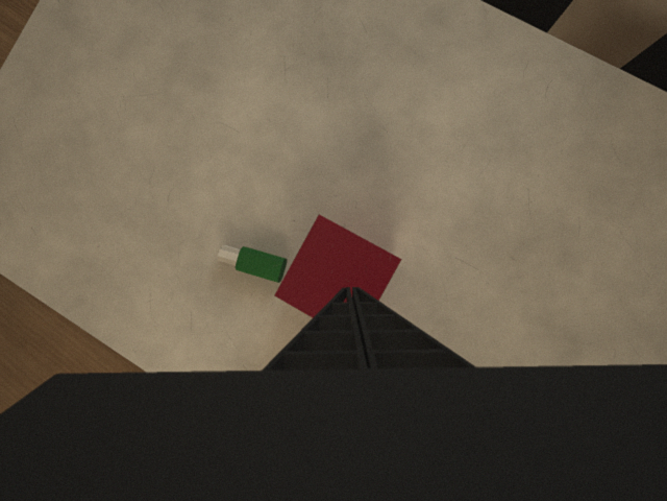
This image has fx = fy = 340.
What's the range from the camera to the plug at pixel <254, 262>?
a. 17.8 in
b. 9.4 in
b. 9.4 in
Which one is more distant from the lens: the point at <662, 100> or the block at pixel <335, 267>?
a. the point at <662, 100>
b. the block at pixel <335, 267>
a. the point at <662, 100>
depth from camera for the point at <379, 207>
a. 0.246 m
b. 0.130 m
a. 0.246 m
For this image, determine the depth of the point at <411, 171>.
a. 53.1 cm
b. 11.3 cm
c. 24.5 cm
c. 24.5 cm
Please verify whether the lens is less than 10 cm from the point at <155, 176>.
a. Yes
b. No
b. No
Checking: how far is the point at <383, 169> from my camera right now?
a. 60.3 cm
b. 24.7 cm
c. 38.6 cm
b. 24.7 cm
